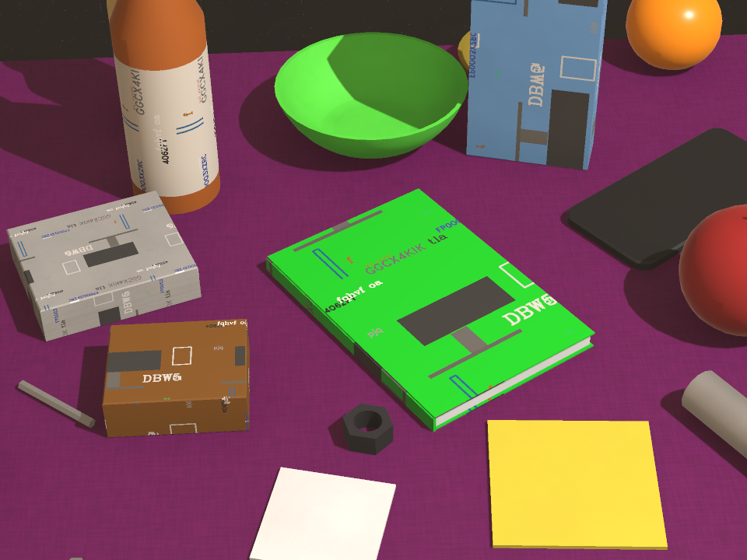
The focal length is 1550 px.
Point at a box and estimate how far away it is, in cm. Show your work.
Location: (177, 378)
Opposite edges: (105, 381), (249, 374)
Span in pixels = sqrt((249 - 105)^2 + (381 - 374)^2) = 144 px
Actual span ≈ 8.3 cm
Distance from the camera = focal length * actual span / span in pixels = 1550 * 8.3 / 144 = 89.3 cm
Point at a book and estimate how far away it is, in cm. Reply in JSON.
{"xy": [429, 307], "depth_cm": 96.0}
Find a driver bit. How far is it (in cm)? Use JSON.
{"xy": [57, 404], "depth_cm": 90.9}
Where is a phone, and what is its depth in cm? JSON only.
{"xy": [665, 200], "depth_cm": 104.3}
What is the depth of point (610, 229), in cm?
102.0
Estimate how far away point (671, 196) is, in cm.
104.7
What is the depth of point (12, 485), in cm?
86.8
